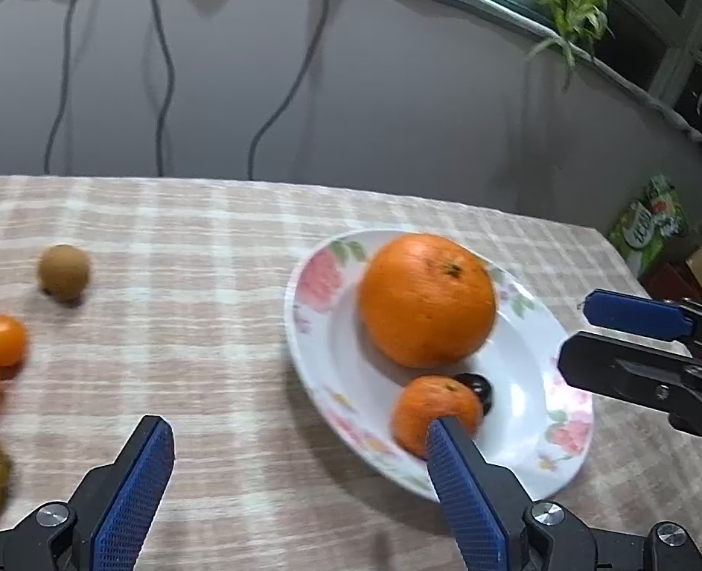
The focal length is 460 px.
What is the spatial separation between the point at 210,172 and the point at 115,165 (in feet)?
0.374

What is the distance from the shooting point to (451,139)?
58.9 cm

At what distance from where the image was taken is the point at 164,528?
0.143 metres

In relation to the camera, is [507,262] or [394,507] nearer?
[394,507]

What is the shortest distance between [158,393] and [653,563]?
0.191 metres

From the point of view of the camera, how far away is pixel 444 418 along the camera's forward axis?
115 mm

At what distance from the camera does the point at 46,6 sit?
12.09 inches

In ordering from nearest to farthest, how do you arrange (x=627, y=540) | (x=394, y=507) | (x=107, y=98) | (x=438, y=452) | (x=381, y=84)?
(x=627, y=540) < (x=438, y=452) < (x=394, y=507) < (x=107, y=98) < (x=381, y=84)

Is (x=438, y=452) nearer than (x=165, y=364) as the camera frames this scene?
Yes

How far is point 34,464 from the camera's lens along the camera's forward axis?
140 millimetres

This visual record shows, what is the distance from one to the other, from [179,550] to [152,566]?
12 mm

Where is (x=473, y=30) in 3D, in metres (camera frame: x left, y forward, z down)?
(-0.155, 0.479, -0.306)

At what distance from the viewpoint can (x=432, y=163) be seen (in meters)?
0.608

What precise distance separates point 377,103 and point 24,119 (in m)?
0.406

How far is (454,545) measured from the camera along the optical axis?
0.175 m

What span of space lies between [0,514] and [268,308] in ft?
0.561

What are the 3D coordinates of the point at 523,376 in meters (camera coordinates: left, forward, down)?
(-0.104, 0.256, 0.053)

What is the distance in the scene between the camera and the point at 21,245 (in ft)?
0.703

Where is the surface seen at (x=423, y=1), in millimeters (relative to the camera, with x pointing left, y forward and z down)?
(-89, 438, -316)

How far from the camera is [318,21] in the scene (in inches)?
16.75

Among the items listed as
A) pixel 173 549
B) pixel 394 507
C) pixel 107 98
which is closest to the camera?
pixel 173 549

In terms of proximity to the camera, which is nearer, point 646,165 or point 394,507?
point 394,507

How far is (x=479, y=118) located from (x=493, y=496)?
57.9 cm
